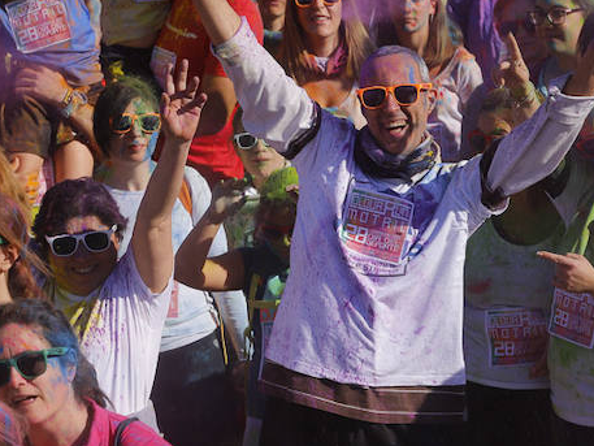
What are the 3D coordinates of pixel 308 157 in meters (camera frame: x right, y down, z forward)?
(0.03, -0.17, 8.07)

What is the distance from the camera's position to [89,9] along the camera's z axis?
1289cm

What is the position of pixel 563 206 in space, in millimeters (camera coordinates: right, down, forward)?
(777, -49, 9010)

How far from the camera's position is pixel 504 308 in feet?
30.0

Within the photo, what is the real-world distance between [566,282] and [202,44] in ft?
11.7

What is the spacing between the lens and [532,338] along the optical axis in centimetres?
910

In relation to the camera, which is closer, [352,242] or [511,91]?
[352,242]

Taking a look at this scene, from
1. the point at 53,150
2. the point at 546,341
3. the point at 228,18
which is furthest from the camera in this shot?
the point at 53,150

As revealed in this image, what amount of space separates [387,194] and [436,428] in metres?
0.61

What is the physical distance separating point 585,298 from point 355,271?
113cm

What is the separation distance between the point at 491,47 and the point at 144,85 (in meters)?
2.61

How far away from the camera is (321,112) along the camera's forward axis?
813 cm

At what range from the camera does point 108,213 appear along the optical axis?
27.3 feet

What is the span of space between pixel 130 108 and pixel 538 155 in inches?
104

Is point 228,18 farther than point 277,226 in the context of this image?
No

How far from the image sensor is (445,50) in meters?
11.7

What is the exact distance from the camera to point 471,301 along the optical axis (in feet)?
30.3

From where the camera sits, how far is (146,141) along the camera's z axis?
32.4ft

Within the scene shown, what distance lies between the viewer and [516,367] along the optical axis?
360 inches

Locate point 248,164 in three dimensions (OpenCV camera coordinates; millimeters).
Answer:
(-158, -192, 10160)

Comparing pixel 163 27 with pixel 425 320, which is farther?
pixel 163 27

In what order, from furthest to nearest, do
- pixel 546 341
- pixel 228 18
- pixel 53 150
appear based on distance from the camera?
pixel 53 150 > pixel 546 341 > pixel 228 18

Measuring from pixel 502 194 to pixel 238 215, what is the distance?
229 cm
